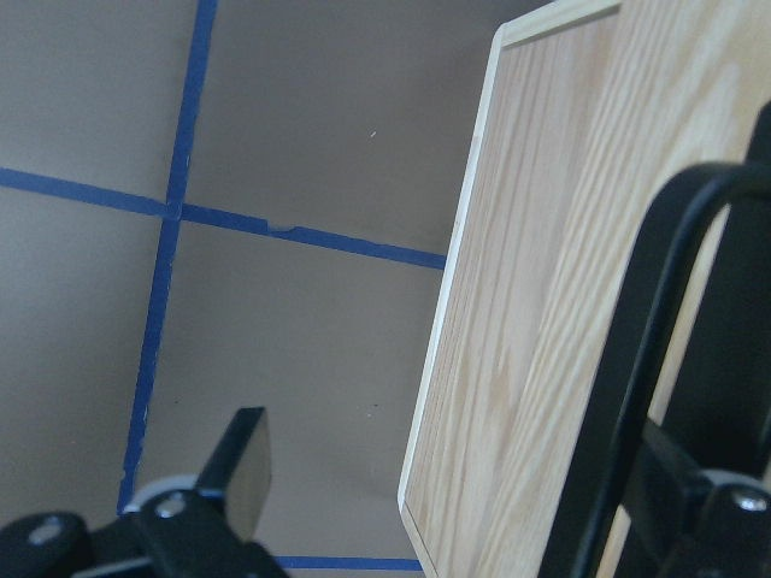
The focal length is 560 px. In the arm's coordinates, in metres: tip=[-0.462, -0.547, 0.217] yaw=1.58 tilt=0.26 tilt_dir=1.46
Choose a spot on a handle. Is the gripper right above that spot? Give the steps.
Handle: at (627, 399)
Going straight down, the gripper lands at: (334, 273)
Gap right in the picture ≈ 0.033 m
Gap up in the picture ≈ 0.021 m (as if seen from straight overhead; perspective puts the point's pixel below the landing spot)
Picture right, in the arm's axes = (cos(yaw), sin(yaw)) = (cos(1.58), sin(1.58)) = (-0.009, 1.000)
Picture up, in the arm's axes = (-sin(yaw), cos(yaw)) = (-1.000, -0.009)
Move = gap right × picture right + gap up × picture up = 0.033 × (-0.009, 1.000) + 0.021 × (-1.000, -0.009) = (-0.021, 0.033) m
Goal = tip + move = (-0.462, -0.547) + (-0.021, 0.033) = (-0.483, -0.514) m
Distance to move = √((-0.021)² + 0.033²) = 0.039 m
Lined up (within 0.02 m)? 0.039 ≥ 0.02, so no
